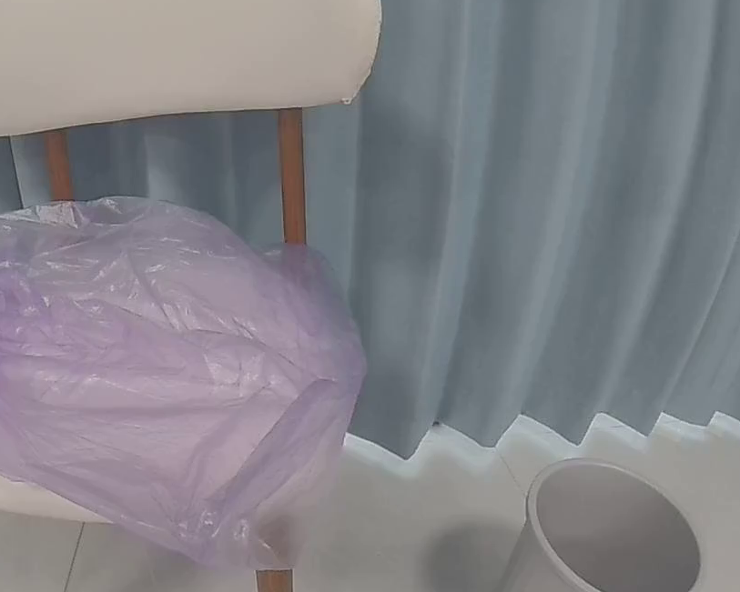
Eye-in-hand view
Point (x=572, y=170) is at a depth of 27.0in.
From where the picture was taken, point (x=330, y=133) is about 24.0in away.
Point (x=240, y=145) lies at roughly 26.8in from the camera.
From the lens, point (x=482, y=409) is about 34.4in away.
